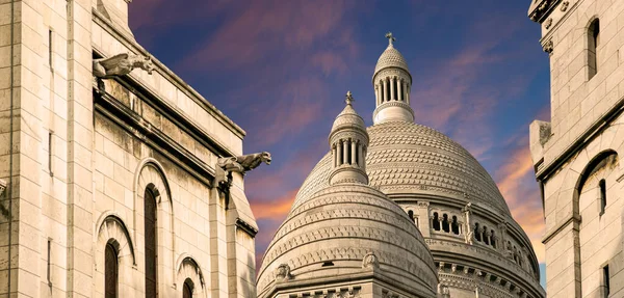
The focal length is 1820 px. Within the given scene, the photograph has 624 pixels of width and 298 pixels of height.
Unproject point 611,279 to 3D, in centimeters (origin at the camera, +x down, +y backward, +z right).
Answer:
(267, -3719, 610)

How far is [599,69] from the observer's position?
131ft

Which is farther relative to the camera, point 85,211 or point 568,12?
point 568,12

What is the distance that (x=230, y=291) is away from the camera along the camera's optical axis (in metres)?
38.3

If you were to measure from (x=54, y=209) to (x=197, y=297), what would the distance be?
658 cm

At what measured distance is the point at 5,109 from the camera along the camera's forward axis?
31.3m

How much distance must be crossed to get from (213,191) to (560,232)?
7567 millimetres

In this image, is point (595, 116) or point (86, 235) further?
point (595, 116)

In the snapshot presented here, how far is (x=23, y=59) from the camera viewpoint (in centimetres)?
3164

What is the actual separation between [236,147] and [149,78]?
13.8 ft

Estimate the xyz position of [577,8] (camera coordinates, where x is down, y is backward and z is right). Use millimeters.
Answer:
(-3199, -41531, 6054)

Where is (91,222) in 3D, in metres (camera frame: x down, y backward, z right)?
(1.32, -32.62, -3.96)

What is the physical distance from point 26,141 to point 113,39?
5.24 metres

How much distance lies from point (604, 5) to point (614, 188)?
4.68 m

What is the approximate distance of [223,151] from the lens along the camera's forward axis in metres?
39.6

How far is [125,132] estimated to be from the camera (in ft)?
117

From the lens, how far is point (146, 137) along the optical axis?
36375mm

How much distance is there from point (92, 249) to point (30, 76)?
3.32 meters

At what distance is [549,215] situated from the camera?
4022 centimetres

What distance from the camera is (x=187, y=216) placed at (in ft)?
123
